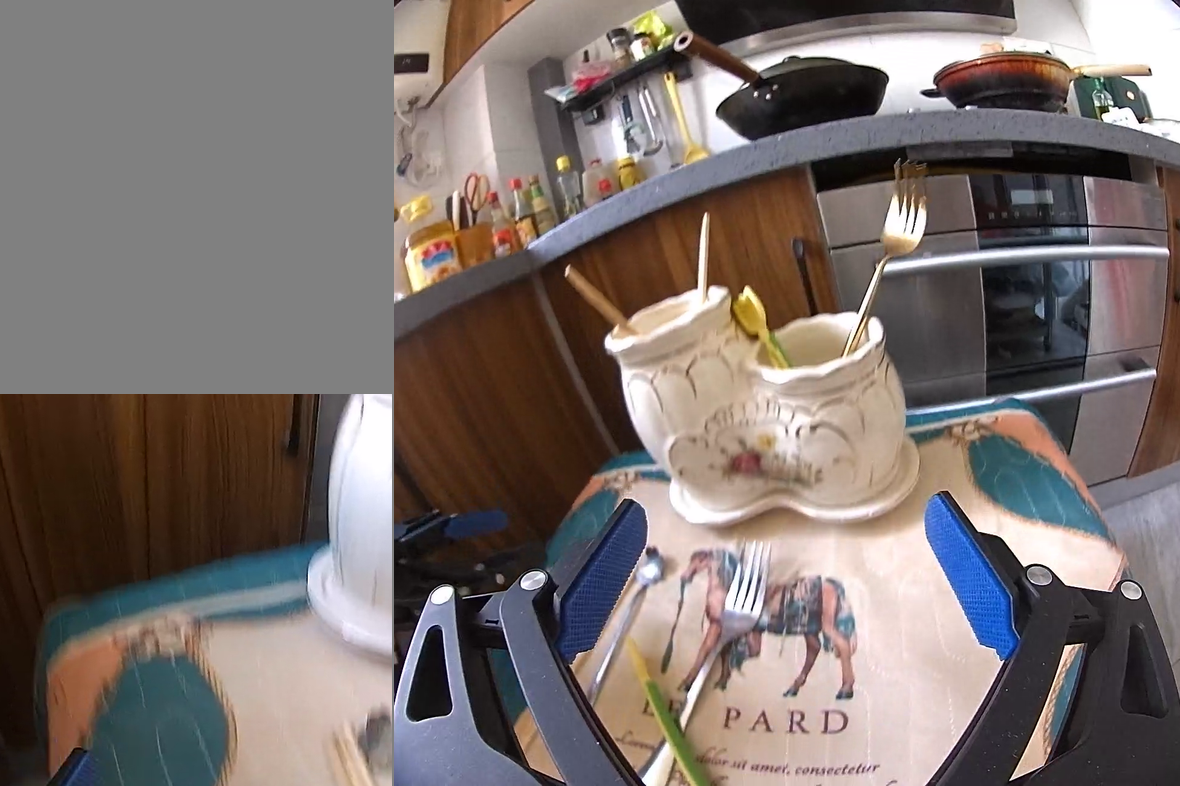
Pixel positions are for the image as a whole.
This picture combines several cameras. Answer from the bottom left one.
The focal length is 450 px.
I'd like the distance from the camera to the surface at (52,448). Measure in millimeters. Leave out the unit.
409
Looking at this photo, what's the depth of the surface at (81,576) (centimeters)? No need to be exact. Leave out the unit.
50
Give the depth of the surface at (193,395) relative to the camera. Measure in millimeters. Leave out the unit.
413
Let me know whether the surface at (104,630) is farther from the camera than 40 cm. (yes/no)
No
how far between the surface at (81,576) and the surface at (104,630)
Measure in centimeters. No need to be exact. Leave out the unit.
27
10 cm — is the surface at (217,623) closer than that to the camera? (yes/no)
No
